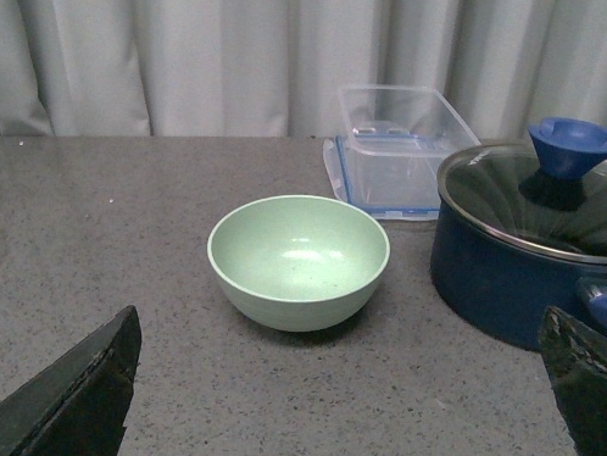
In this picture, how far from the camera is the spot at pixel (72, 132), in cm? Return JSON. Answer: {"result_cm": 70}
Length of the straight line joining the spot at pixel (51, 282) and the spot at pixel (227, 62), in cm? Return JSON. Answer: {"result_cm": 36}
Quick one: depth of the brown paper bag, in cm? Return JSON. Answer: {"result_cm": null}
